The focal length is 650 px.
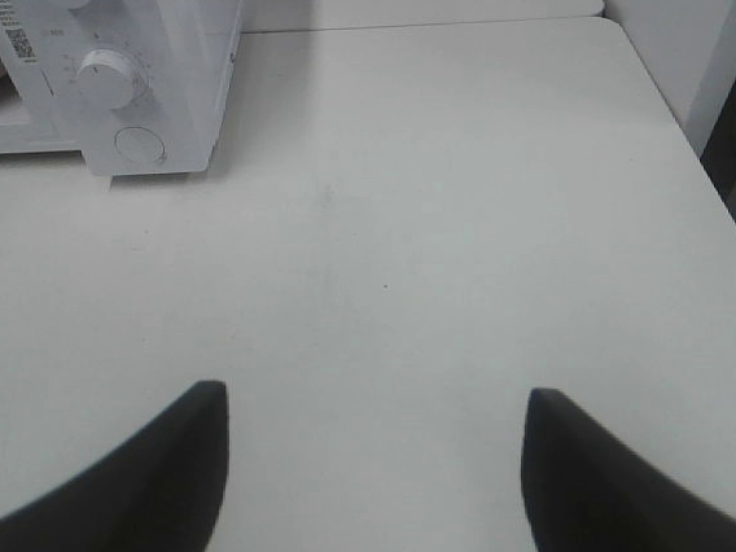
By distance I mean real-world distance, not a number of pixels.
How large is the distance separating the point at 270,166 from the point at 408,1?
0.297 meters

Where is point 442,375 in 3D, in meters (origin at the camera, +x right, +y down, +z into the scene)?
(0.047, 0.062, 0.405)

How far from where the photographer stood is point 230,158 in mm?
549

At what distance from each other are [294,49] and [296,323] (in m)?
0.344

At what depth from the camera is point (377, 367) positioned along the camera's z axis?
41.1cm

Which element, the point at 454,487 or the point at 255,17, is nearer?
the point at 454,487

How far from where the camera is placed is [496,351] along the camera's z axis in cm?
41.5

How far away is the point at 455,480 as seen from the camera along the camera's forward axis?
362 millimetres

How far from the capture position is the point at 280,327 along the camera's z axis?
1.426 ft

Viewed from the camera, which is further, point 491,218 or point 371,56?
point 371,56

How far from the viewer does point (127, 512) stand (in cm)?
7.2

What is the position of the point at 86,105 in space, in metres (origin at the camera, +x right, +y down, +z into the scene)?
(-0.199, -0.121, 0.464)

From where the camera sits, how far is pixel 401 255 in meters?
0.472

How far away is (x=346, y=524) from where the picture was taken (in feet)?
1.146

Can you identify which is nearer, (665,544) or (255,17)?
(665,544)

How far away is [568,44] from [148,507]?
66.6 centimetres

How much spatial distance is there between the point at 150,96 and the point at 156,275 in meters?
0.126

